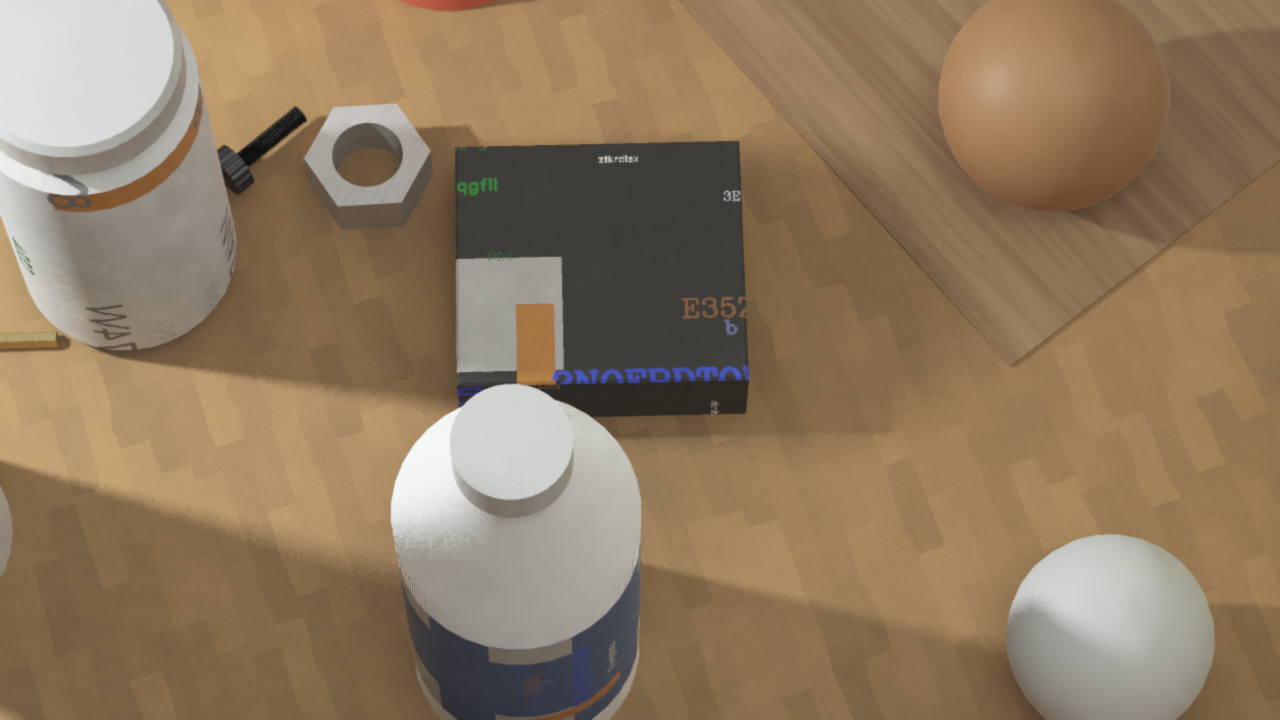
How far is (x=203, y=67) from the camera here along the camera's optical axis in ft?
3.688

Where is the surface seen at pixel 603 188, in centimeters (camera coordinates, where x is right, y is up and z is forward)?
(-1.1, 4.9, 107.9)

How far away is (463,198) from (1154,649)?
23.8 centimetres

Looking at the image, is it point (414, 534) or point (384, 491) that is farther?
point (384, 491)

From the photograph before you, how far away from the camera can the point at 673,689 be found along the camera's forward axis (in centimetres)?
105.1

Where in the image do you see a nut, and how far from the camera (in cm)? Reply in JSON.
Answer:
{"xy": [359, 135], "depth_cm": 110.5}

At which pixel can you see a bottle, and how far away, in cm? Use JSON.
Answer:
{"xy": [520, 561], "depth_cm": 92.6}

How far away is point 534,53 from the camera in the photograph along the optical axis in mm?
1126

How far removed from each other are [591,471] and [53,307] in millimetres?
210

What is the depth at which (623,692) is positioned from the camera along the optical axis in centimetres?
104.2

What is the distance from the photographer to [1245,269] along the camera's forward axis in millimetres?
1101

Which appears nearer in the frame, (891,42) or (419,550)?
(419,550)

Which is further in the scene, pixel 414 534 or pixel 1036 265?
pixel 1036 265

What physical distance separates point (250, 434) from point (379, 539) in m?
0.050

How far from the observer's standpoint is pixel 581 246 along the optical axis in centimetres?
107.2

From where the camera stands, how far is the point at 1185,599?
1009mm

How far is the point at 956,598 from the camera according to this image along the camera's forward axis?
3.482ft

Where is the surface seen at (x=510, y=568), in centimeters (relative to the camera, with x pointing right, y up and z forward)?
(-3.2, -5.2, 92.7)
